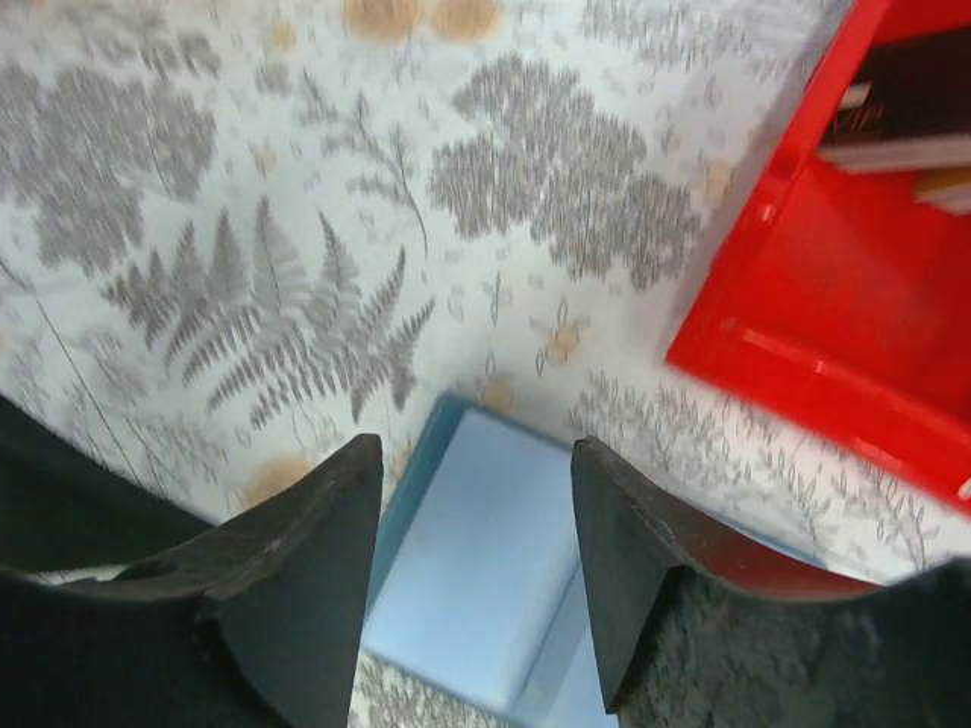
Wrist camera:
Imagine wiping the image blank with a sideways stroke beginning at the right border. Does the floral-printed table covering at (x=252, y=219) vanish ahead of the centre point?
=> No
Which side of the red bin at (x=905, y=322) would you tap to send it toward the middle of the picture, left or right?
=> Right
